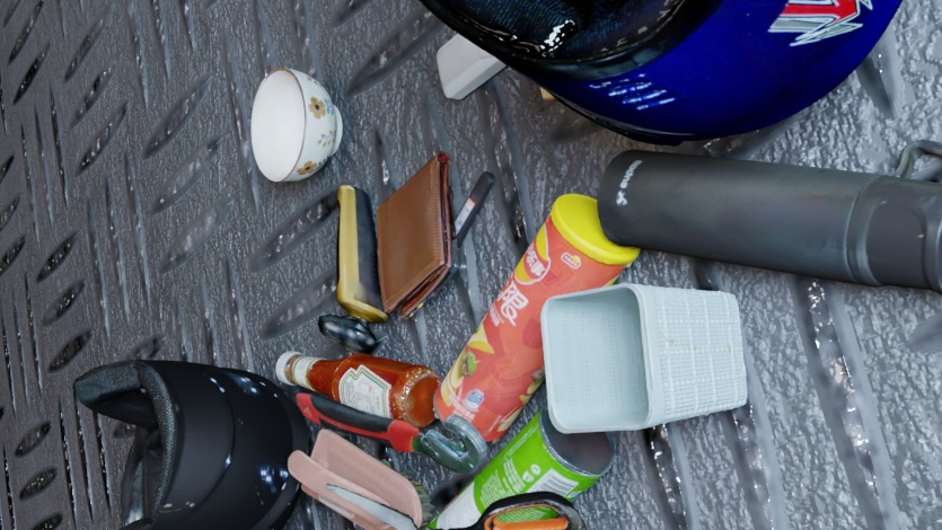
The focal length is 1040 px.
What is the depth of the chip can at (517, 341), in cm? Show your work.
Edge pixels: (597, 203), (438, 417)
Real size across the line of sight ≈ 20.7 cm
Apparent size = √((597 − 438)² + (417 − 203)²) = 267 px
Depth = focal length × real size ÷ apparent size = 1040 × 20.7 ÷ 267 = 80.6 cm
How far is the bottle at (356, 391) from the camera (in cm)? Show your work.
Edge pixels: (278, 358), (433, 402)
Real size across the line of sight ≈ 15.4 cm
Apparent size = √((433 − 278)² + (402 − 358)²) = 161 px
Depth = focal length × real size ÷ apparent size = 1040 × 15.4 ÷ 161 = 99.5 cm
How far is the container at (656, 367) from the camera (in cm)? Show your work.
Edge pixels: (543, 360), (745, 360)
Real size across the line of sight ≈ 13.3 cm
Apparent size = 745 − 543 = 202 px
Depth = focal length × real size ÷ apparent size = 1040 × 13.3 ÷ 202 = 68.5 cm
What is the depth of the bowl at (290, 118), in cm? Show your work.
Edge pixels: (293, 69), (293, 182)
Real size across the line of sight ≈ 11.5 cm
Apparent size = 182 − 69 = 113 px
Depth = focal length × real size ÷ apparent size = 1040 × 11.5 ÷ 113 = 105.8 cm
